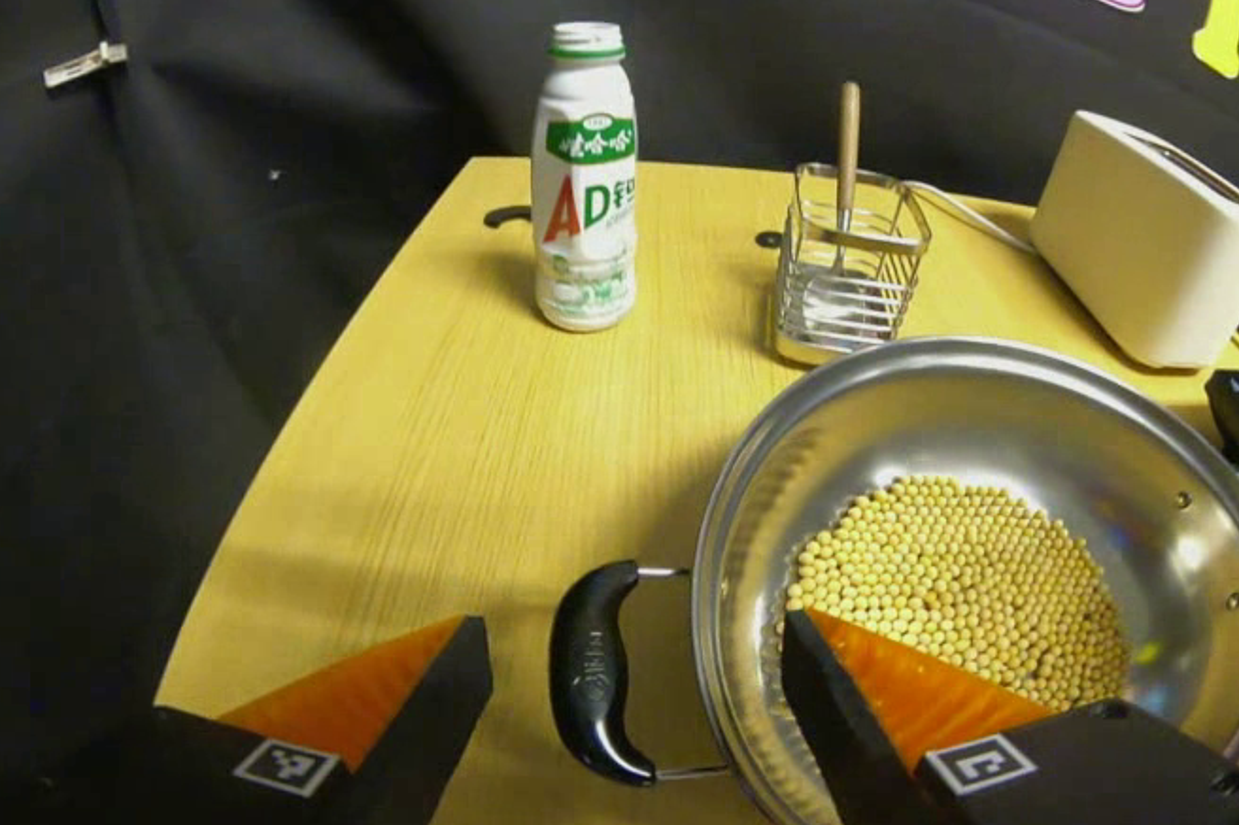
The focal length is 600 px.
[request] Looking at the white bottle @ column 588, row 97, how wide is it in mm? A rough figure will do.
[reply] 56
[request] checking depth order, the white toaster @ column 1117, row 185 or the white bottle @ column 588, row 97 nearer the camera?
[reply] white bottle
